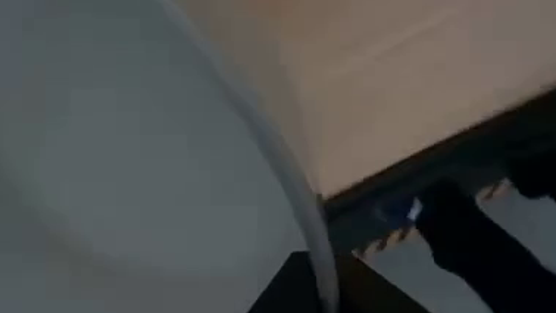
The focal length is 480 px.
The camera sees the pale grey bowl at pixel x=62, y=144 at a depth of 16 cm.
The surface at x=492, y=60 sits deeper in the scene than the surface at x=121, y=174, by 8 cm.
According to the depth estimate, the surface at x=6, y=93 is 16 cm from the camera.
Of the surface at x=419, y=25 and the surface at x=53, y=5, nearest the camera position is the surface at x=53, y=5.
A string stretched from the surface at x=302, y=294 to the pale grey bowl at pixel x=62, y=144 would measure 12 cm.
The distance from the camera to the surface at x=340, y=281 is 9 cm.
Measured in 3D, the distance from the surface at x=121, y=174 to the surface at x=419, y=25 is 15 cm.
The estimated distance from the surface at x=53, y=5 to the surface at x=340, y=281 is 12 cm.
